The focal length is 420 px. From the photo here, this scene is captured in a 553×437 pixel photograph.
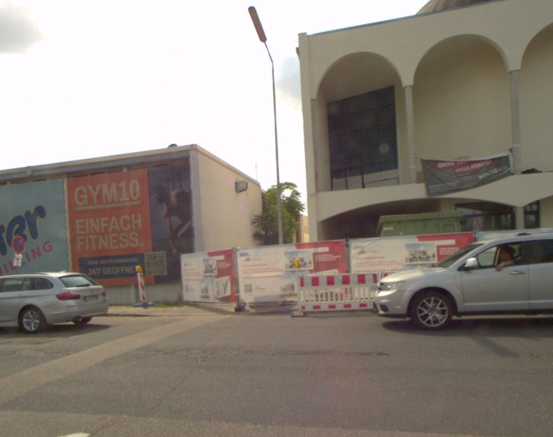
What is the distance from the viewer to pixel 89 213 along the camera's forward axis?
75.3ft

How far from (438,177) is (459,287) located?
12549 millimetres

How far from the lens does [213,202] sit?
22.6 m

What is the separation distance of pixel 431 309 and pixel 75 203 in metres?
20.9

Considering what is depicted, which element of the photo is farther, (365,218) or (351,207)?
(365,218)

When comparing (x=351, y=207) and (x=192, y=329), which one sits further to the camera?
(x=351, y=207)

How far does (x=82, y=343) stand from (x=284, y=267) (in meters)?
6.36

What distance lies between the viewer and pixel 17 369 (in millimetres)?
6640

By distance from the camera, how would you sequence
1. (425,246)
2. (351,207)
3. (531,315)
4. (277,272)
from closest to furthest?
(531,315) < (425,246) < (277,272) < (351,207)

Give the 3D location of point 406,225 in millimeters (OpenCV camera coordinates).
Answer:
(4235, 280, 13971)

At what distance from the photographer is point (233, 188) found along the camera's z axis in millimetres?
26106

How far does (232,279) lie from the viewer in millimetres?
13311

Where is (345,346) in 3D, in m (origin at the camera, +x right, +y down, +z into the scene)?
(1.20, 2.22, 7.14)

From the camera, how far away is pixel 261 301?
1303cm

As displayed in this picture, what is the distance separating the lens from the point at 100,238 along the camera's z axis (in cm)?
2266

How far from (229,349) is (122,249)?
54.9 feet

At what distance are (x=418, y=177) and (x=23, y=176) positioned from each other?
21500 millimetres

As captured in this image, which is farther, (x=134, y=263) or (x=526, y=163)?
(x=134, y=263)

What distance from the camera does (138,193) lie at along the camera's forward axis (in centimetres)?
2231

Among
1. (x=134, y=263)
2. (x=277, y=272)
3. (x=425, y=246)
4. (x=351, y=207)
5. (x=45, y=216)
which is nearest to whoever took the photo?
(x=425, y=246)

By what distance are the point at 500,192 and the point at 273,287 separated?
449 inches

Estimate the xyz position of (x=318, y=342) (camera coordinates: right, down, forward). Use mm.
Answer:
(779, 2312, 7706)

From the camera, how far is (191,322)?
39.5 feet
